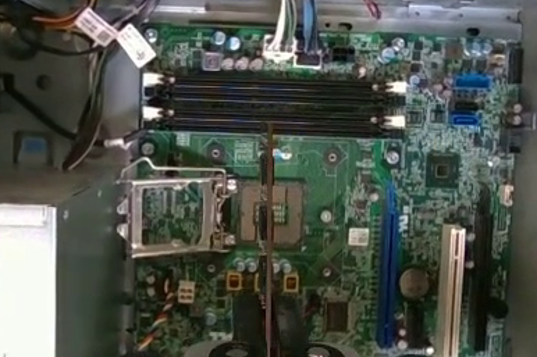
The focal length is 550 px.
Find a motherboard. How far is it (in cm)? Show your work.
Pixel: (397, 127)
Endpoints: (131, 183), (510, 210)
Size in the image = sqrt((510 - 131)**2 + (210 - 183)**2) = 380 px
Actual size ~ 24.5 cm
Depth = focal length * actual size / size in the image = 550 * 24.5 / 380 = 35.5 cm
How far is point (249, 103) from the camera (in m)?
0.346
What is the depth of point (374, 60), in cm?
34.8
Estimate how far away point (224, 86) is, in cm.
34.4
